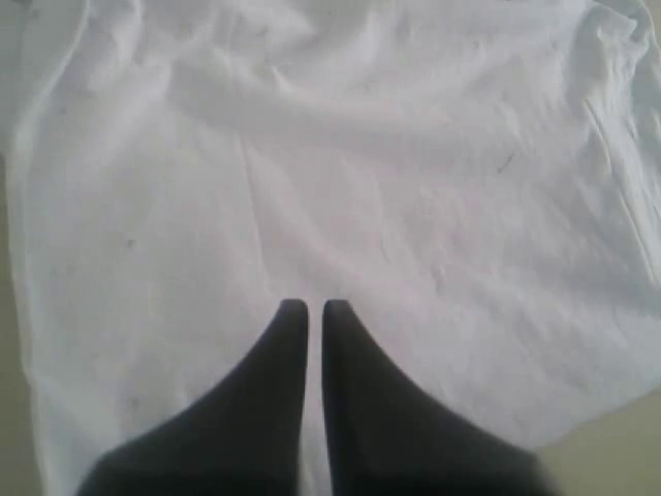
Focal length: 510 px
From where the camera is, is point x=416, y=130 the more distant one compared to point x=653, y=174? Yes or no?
No.
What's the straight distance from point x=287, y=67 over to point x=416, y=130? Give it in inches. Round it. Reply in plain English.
Somewhere around 3 inches.
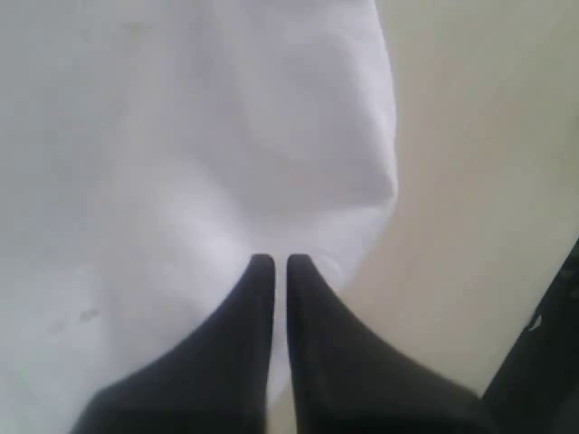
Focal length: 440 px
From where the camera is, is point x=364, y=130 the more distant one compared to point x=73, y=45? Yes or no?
Yes.
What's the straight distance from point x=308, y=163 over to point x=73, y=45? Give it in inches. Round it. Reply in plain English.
Somewhere around 4 inches.
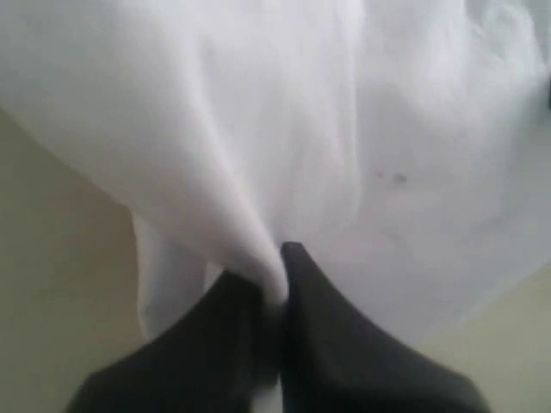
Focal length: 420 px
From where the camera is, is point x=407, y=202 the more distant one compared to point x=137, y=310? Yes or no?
Yes.
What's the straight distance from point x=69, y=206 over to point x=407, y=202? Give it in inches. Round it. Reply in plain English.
Somewhere around 6 inches.
